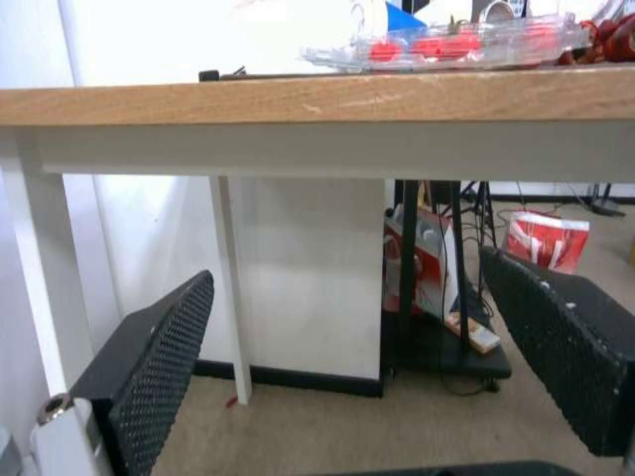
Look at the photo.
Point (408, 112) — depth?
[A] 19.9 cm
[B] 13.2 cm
[A] 19.9 cm
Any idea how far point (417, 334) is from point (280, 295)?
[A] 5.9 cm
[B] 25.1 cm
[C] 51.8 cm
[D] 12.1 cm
[C] 51.8 cm
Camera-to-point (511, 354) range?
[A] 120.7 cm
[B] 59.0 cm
[A] 120.7 cm
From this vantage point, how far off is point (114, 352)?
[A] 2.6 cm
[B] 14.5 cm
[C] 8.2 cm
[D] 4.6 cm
[C] 8.2 cm
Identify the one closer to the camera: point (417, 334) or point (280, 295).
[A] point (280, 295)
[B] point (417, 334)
[A] point (280, 295)
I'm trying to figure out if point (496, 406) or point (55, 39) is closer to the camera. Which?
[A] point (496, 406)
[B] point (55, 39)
[B] point (55, 39)
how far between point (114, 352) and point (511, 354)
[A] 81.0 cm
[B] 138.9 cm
[B] 138.9 cm
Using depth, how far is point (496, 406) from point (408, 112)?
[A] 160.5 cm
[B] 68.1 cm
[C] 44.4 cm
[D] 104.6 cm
[D] 104.6 cm
